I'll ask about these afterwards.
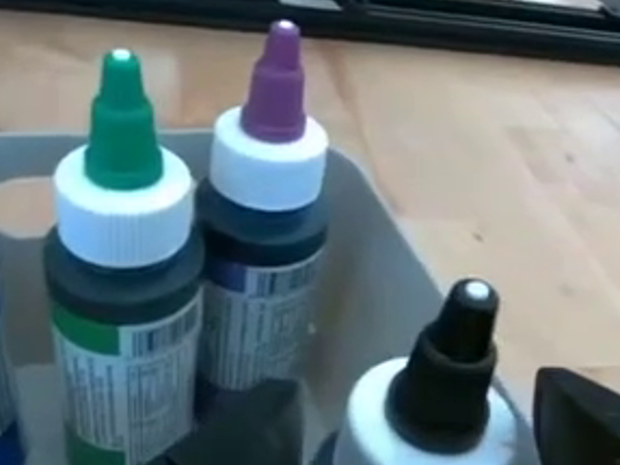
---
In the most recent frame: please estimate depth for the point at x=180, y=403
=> ~18.1 centimeters.
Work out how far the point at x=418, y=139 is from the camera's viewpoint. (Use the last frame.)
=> ~39.4 centimeters.
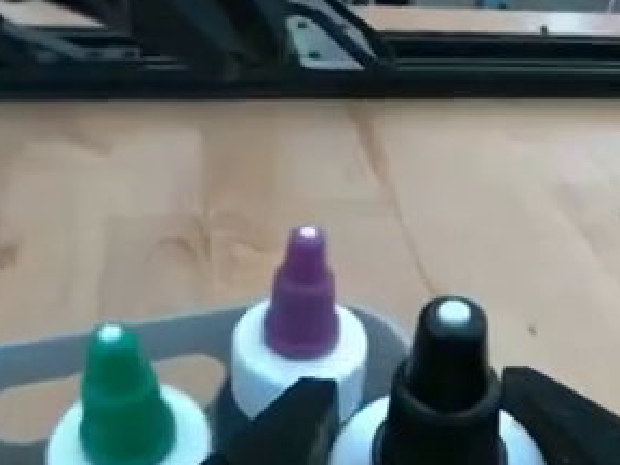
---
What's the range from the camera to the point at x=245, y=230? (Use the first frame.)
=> ~16.5 centimeters.
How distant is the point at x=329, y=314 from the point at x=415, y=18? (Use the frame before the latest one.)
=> ~34.0 centimeters.
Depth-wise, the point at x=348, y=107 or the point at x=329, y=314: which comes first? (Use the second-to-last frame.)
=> The point at x=329, y=314.
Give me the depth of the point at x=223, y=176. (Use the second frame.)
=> ~37.7 centimeters.
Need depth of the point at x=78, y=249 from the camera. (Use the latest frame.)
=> ~31.9 centimeters.
